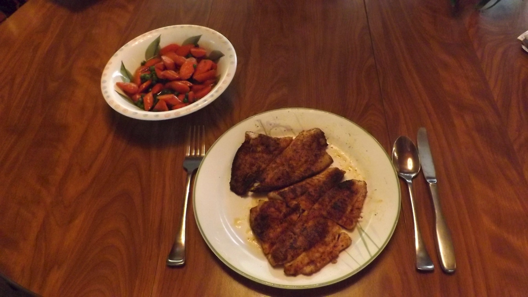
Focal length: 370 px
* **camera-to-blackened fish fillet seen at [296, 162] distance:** 50.0 centimetres
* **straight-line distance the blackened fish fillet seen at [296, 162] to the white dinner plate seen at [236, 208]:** 10.1 centimetres
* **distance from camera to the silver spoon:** 48.7 centimetres
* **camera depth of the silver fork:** 51.0 centimetres
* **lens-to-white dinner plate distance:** 47.3 centimetres
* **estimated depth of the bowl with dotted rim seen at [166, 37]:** 63.3 centimetres
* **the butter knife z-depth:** 45.0 centimetres
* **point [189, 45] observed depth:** 62.9 centimetres
